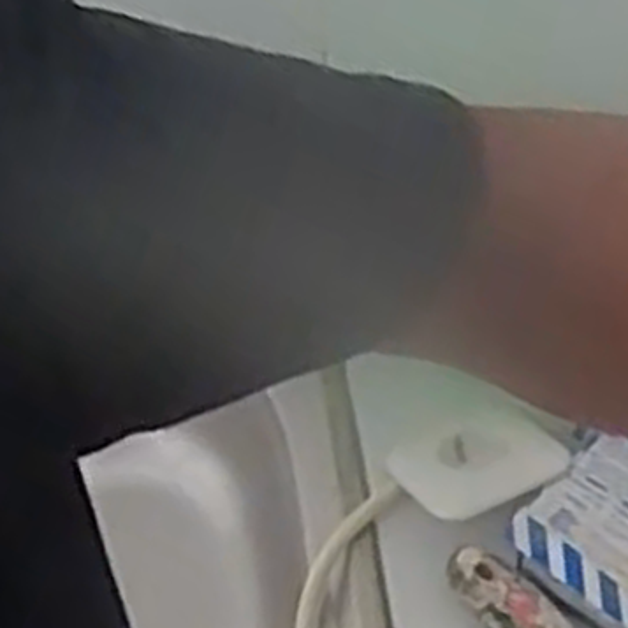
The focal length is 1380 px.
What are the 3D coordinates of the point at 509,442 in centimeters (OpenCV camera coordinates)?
(10.6, 7.0, 74.2)

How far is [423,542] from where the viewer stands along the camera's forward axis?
721 millimetres

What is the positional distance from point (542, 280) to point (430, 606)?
1.209 feet

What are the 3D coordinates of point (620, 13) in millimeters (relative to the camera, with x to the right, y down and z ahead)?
(167, -163, 759)

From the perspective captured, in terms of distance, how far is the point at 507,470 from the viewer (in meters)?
0.723

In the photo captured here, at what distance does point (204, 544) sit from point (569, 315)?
0.521m

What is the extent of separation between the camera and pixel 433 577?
70.9 cm

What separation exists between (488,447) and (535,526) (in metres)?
0.062

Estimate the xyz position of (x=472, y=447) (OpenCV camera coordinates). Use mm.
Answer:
(86, 73, 746)

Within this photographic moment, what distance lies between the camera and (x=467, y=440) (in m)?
0.751

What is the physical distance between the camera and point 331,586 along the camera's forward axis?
0.713 metres

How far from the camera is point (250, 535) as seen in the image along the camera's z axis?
847mm

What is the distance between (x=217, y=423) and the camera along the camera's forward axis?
87.5 cm

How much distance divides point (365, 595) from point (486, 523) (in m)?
0.074

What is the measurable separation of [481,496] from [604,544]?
0.229 ft

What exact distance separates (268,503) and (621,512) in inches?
9.75

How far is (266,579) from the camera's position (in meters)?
0.829

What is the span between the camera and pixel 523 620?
0.670 meters
